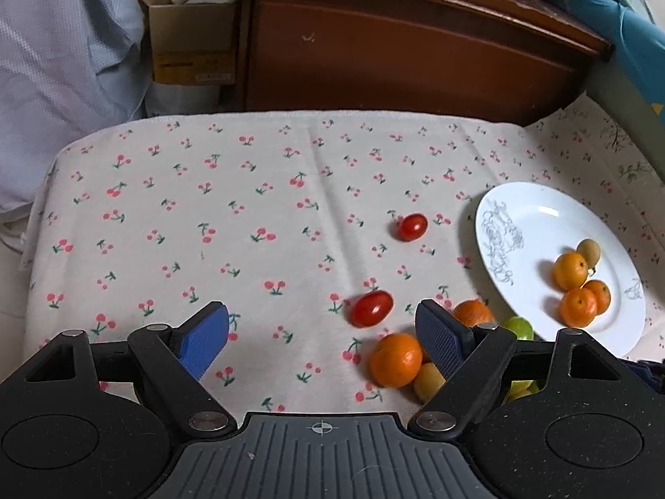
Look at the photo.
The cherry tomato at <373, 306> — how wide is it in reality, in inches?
Best guess: 0.8 in.

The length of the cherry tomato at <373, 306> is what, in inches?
1.2 in end to end.

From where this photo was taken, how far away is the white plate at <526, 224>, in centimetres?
The depth is 34.2 cm.

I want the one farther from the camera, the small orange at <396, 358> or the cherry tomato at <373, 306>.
I'd go with the cherry tomato.

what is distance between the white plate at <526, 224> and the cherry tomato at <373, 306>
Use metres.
Estimated: 0.200 m.

